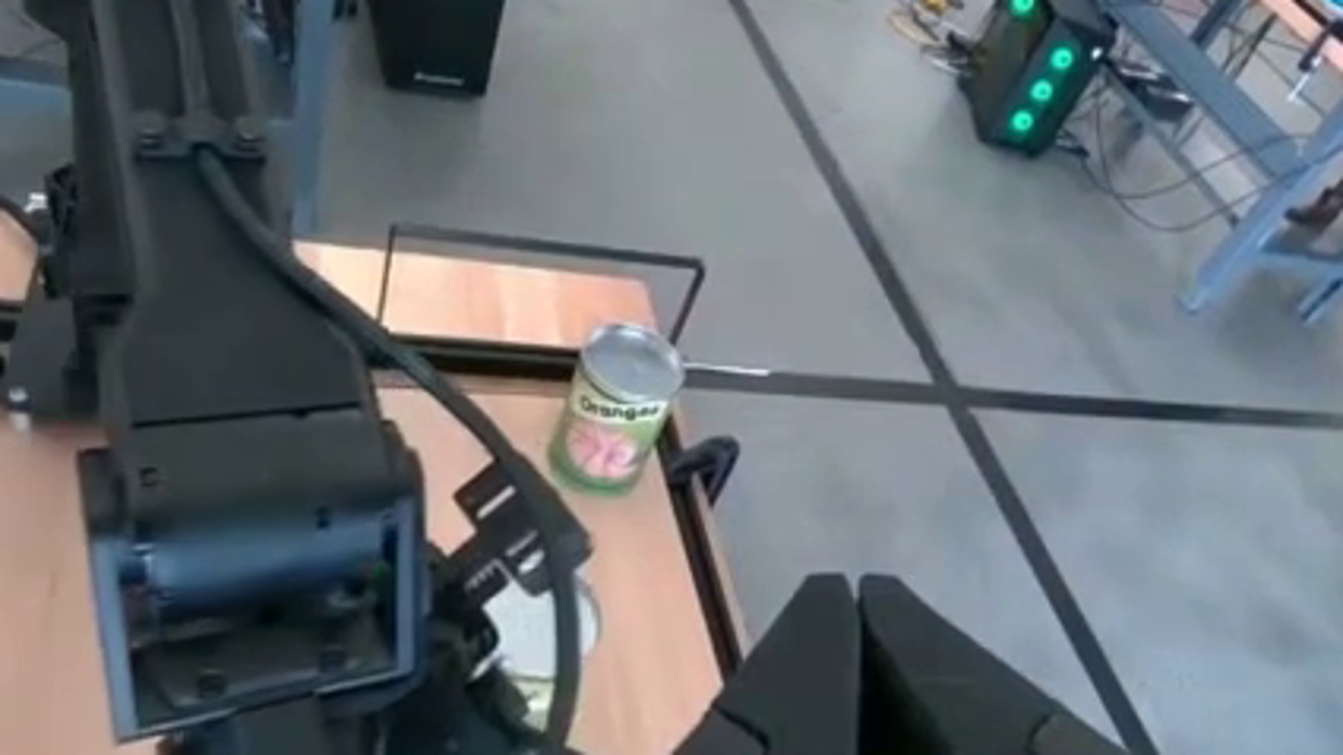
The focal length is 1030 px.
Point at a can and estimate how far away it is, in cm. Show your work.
Location: (633, 368)
Opposite edges: (592, 487), (645, 328)
Span in pixels = √((645 - 592)² + (487 - 328)²) = 168 px
Physical span ≈ 11.2 cm
Depth = focal length × physical span / span in pixels = 1030 × 11.2 / 168 = 68.7 cm
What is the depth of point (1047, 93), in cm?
355.9
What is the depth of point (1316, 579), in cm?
255.3
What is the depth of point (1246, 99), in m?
3.115
